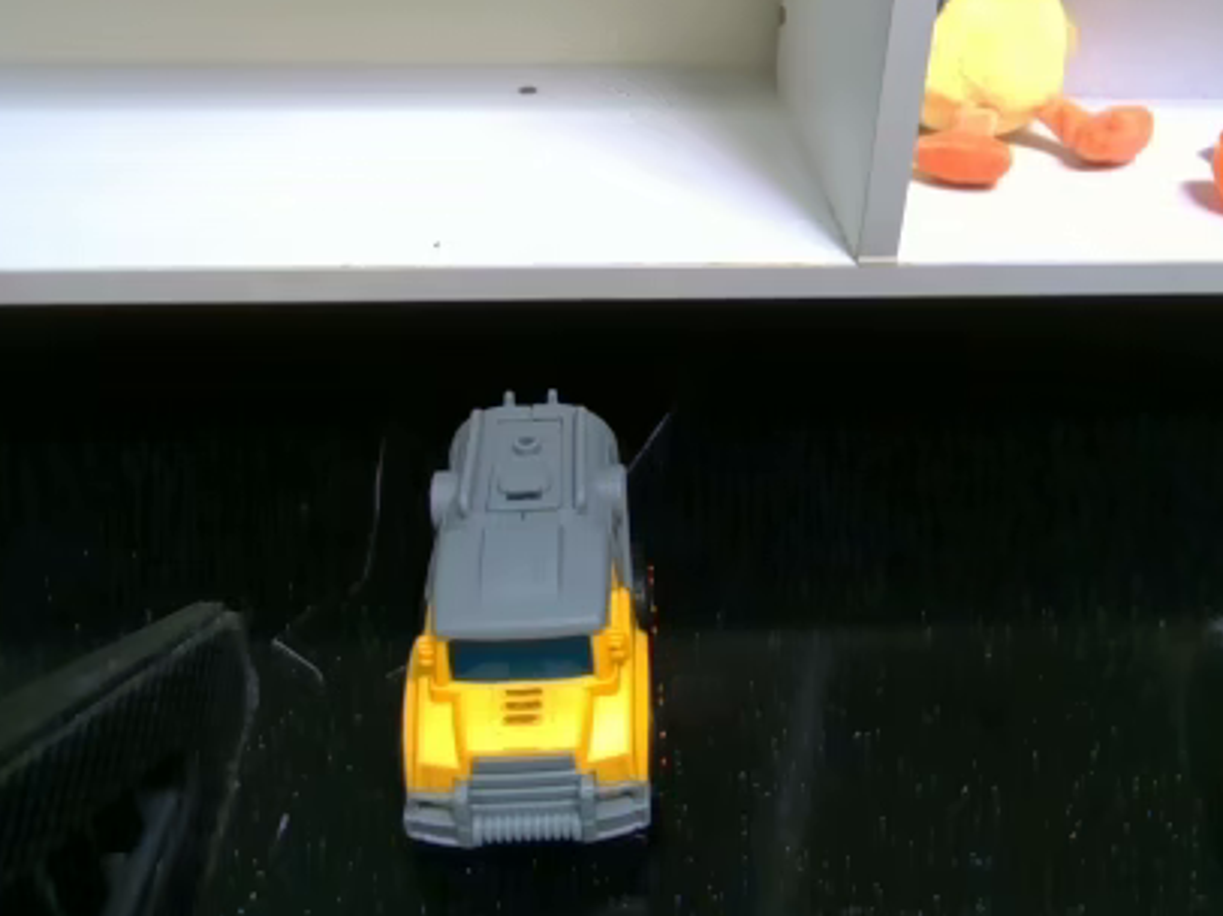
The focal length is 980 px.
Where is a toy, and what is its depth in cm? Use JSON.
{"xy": [528, 688], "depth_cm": 21.6}
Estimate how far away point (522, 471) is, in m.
0.242
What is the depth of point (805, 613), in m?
0.301
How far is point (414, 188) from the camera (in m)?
0.329
